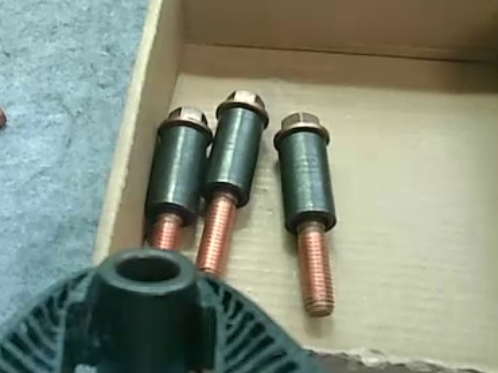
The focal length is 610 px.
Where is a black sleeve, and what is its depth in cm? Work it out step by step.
Pixel: (140, 353)
Endpoints: (86, 358), (205, 344)
Size in pixels = √((205 − 86)² + (358 − 344)²) = 120 px
True size ≈ 2.3 cm
Depth = focal length × true size ÷ size in pixels = 610 × 2.3 ÷ 120 = 11.7 cm
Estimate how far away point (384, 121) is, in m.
0.247
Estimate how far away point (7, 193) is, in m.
0.231
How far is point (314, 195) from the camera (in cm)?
20.7
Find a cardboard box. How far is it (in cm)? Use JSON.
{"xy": [135, 104], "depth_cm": 18.9}
